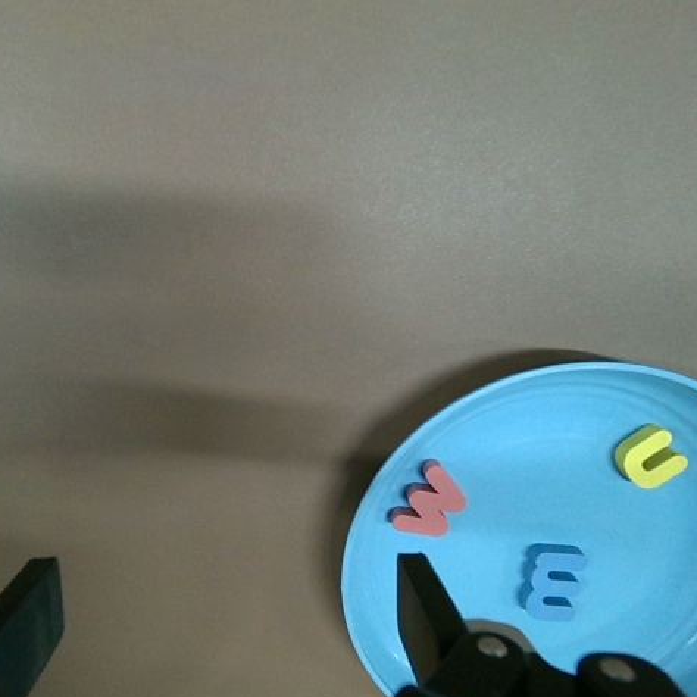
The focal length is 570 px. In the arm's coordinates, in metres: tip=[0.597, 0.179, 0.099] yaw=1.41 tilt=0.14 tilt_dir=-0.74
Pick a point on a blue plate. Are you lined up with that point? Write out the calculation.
Blue plate: pixel (677, 619)
Where the gripper would land: (259, 433)
Gap right in the image ~ 0.198 m
Gap up in the image ~ -0.091 m
Image right, in the arm's axes = (cos(yaw), sin(yaw)) = (cos(1.41), sin(1.41)) = (0.160, 0.987)
Image up, in the arm's axes = (-sin(yaw), cos(yaw)) = (-0.987, 0.160)
Move = gap right * image right + gap up * image up = 0.198 * (0.160, 0.987) + (-0.091) * (-0.987, 0.160) = (0.121, 0.181) m
Target = tip + move = (0.597, 0.179) + (0.121, 0.181) = (0.718, 0.360) m
Length of the move = sqrt(0.121**2 + 0.181**2) = 0.218 m
Lined up (within 0.02 m)? 0.218 >= 0.02, so no
